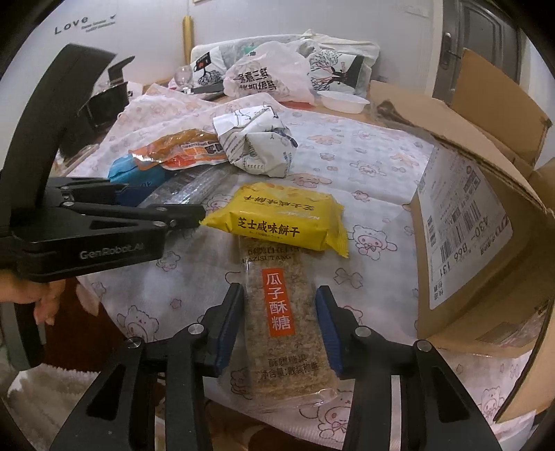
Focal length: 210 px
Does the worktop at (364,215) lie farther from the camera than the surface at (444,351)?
Yes.
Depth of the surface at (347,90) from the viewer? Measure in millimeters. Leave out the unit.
1164
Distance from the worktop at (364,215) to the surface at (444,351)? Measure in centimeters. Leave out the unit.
13.7
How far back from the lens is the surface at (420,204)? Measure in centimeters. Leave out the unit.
16.3
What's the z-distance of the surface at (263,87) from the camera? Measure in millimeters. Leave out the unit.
416
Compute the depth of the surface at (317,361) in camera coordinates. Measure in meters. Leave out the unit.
0.097
